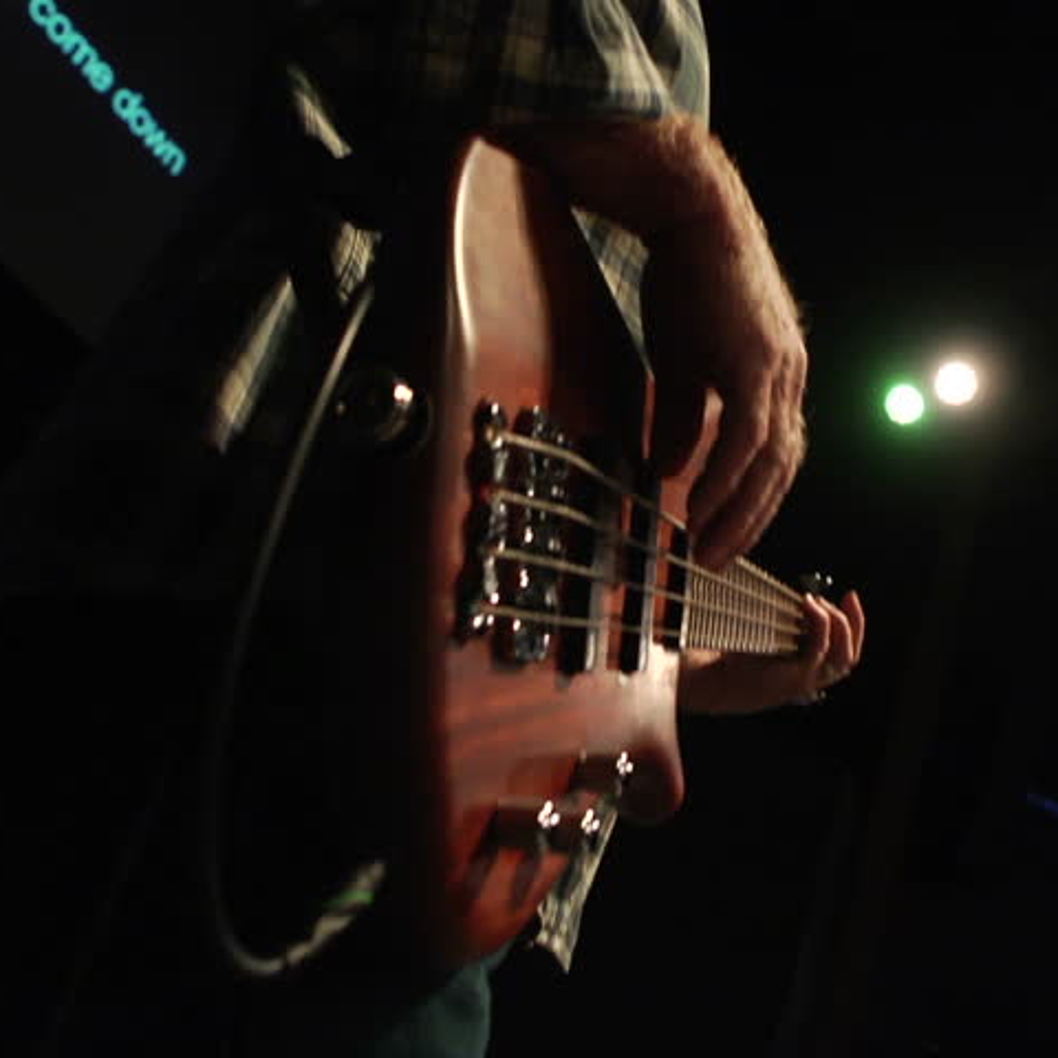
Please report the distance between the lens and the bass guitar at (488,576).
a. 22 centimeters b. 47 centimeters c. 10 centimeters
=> b
